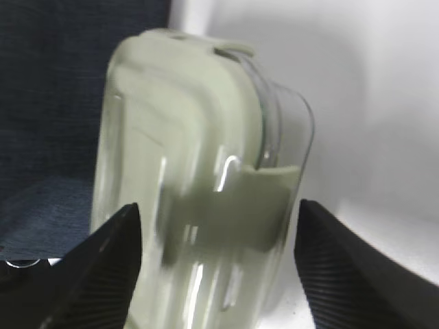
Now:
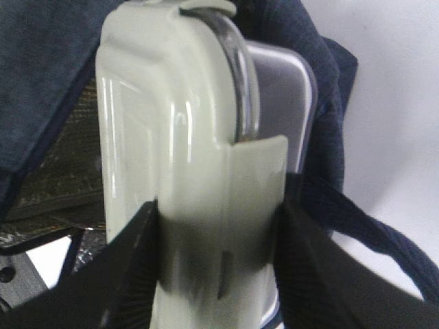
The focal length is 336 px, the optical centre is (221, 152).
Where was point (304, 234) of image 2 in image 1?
on the gripper
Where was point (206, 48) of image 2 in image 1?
moved
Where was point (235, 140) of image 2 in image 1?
moved
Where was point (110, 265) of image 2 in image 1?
on the gripper
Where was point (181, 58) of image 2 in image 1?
moved
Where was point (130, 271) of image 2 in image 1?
on the gripper
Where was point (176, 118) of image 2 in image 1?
moved
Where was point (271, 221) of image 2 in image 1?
on the gripper
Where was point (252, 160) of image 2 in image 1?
moved
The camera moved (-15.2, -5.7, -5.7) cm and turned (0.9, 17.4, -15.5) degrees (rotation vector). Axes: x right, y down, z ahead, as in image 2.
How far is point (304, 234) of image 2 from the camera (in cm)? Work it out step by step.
In image 1: it moves with the camera, so can't triangulate
Estimated depth ≈ 9.1 cm
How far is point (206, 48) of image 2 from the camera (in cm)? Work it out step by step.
In image 1: it moved, so can't triangulate
Estimated depth ≈ 9.2 cm
